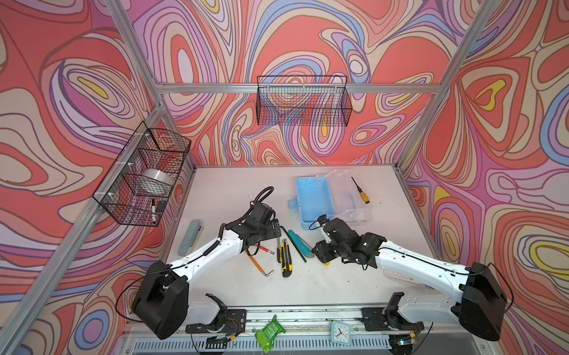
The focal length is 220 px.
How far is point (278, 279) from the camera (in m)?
0.845
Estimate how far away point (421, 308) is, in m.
0.568
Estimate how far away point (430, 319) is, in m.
0.554
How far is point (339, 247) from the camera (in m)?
0.668
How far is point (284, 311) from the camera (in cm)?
78.2
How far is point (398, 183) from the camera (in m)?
1.164
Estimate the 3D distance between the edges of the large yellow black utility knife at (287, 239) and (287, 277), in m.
0.152
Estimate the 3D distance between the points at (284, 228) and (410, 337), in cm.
58.6
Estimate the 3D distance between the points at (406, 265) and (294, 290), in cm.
45.2
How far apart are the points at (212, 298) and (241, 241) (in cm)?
23.9
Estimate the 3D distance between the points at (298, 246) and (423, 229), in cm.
61.6
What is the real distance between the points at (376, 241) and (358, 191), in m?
0.427
